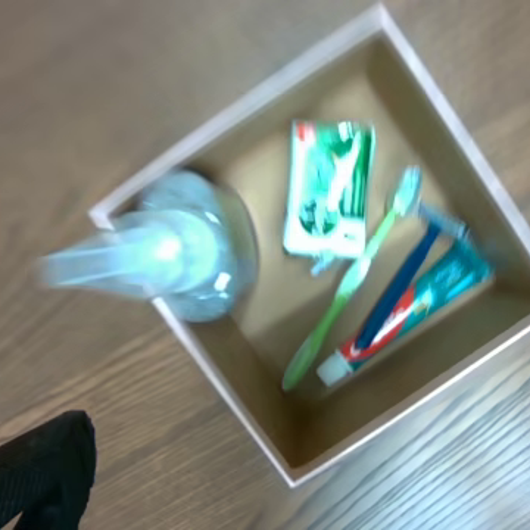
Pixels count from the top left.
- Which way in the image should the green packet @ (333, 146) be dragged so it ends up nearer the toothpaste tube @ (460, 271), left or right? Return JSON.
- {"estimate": "right"}
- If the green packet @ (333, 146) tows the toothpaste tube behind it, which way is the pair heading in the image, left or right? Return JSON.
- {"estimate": "left"}
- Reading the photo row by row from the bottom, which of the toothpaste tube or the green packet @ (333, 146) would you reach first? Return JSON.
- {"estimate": "the toothpaste tube"}
